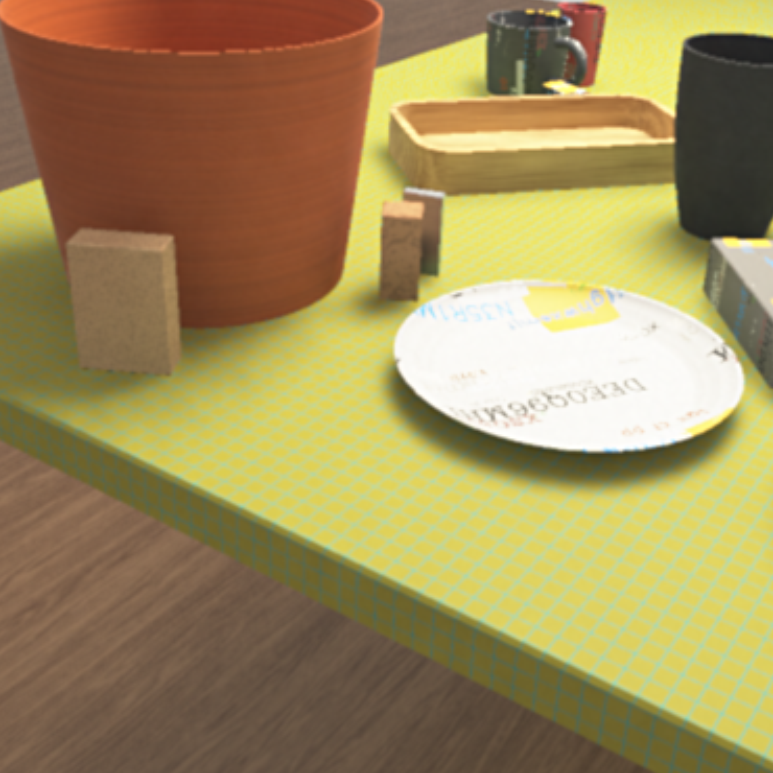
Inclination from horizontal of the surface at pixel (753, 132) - 86 deg
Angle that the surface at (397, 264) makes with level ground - 90 deg
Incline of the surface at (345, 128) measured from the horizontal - 82 deg
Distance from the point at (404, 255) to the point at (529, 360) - 10.2 cm
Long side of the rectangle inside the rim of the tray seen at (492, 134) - 21.6 cm
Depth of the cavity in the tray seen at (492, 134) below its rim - 2.8 cm
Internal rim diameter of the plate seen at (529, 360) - 17.2 cm
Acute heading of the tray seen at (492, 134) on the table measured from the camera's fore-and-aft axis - 75 deg
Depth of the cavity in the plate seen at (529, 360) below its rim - 1.1 cm
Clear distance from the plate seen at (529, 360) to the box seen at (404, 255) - 2.4 cm
